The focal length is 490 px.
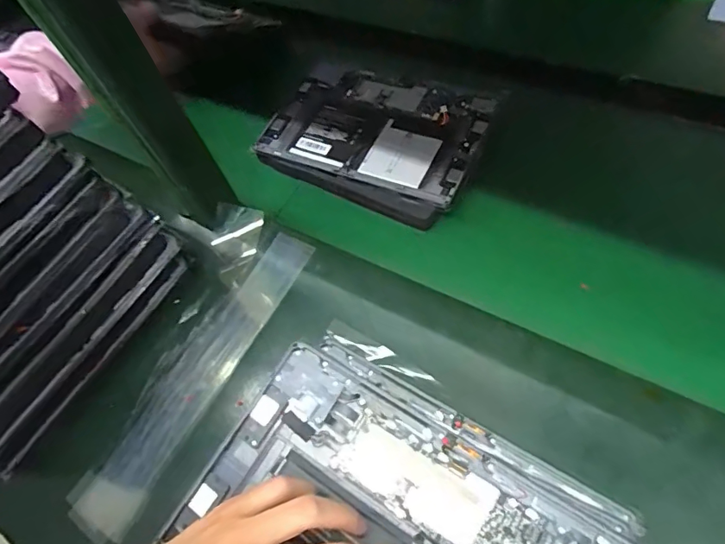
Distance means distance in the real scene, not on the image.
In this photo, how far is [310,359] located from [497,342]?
0.611 ft

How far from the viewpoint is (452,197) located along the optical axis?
1.646 feet

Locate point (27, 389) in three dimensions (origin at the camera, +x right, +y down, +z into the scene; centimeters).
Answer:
(-30.0, 10.5, 43.6)

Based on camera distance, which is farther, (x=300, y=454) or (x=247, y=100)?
(x=247, y=100)

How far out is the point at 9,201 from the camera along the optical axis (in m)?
0.35

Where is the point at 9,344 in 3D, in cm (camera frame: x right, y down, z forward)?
(-29.2, 6.0, 40.3)

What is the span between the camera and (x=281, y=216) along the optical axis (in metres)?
0.58

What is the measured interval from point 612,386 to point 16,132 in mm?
497

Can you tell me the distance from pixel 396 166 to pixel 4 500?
516mm

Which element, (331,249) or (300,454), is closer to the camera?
(300,454)

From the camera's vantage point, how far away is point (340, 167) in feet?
1.82

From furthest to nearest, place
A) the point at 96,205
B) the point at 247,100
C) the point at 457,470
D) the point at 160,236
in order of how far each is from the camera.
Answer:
the point at 247,100 > the point at 160,236 > the point at 96,205 > the point at 457,470

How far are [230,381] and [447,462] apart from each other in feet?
0.83

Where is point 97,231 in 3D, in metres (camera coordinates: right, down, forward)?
(-0.229, -0.035, 0.420)

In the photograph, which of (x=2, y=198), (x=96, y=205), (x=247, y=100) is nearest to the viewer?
(x=2, y=198)

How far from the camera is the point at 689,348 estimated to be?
0.41m

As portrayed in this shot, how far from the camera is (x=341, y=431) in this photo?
0.32 m

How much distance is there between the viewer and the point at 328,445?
32.1 centimetres

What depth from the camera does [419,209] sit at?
511mm

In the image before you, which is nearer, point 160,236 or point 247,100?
point 160,236

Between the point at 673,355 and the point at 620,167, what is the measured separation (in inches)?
11.85

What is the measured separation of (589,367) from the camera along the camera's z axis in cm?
42.1

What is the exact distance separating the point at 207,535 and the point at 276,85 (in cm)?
65.9
